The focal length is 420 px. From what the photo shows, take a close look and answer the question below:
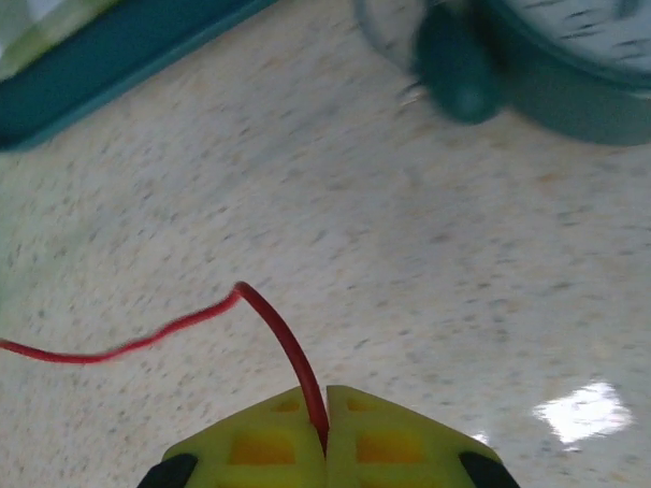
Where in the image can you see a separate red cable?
(169, 331)

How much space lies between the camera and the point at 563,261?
14.9cm

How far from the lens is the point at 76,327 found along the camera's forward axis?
202 mm

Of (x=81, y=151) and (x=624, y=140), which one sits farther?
(x=81, y=151)

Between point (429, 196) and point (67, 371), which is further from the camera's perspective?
point (67, 371)

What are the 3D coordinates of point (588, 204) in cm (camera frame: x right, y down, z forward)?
(9.1, -1.4, 14.6)

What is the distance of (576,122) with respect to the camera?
0.410ft

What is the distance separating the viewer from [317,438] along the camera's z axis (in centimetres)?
6.8

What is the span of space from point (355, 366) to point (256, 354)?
0.043 metres

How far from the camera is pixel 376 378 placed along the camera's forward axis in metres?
0.168

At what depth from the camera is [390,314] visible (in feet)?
0.540

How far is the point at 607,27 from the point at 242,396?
0.178 meters

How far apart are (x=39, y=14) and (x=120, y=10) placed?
37 mm

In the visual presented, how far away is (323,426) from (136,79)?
16.2 centimetres

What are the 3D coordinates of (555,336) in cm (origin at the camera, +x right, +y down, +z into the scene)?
(8.3, 3.3, 15.1)

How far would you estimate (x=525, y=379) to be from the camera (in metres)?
0.154

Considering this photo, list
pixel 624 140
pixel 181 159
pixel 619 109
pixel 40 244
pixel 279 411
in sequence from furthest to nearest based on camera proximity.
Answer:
pixel 40 244, pixel 181 159, pixel 624 140, pixel 619 109, pixel 279 411

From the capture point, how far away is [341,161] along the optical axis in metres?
0.165
